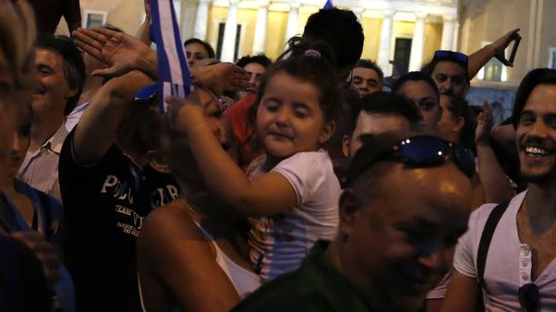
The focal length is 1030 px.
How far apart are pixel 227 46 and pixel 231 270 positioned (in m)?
45.2

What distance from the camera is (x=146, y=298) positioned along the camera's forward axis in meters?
3.13

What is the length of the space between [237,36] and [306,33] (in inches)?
1768

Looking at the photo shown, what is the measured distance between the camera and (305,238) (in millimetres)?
3237

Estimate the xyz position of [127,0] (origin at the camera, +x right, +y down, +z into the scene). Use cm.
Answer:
(-649, -677, 4518)

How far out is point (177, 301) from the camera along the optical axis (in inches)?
120

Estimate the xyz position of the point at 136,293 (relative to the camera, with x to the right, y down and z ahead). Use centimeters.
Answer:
(-48, 47, 366)

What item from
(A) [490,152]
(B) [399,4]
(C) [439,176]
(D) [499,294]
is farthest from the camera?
(B) [399,4]

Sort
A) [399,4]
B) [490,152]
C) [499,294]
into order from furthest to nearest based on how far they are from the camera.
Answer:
[399,4] → [490,152] → [499,294]

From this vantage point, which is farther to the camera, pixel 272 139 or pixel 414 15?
pixel 414 15

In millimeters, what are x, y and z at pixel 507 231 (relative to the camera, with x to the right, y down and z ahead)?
(847, 280, 3769)

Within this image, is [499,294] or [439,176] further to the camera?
[499,294]

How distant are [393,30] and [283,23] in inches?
238

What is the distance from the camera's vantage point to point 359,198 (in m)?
2.27

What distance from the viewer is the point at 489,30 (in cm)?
4433

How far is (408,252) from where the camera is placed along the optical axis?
2.14 m

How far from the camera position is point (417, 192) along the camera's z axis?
7.18 ft

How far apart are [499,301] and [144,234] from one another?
4.34ft

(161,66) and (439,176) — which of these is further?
(161,66)

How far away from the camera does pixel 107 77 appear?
11.6 feet

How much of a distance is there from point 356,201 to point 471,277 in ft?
5.25

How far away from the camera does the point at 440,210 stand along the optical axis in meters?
2.18

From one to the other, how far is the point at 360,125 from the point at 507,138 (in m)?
1.82
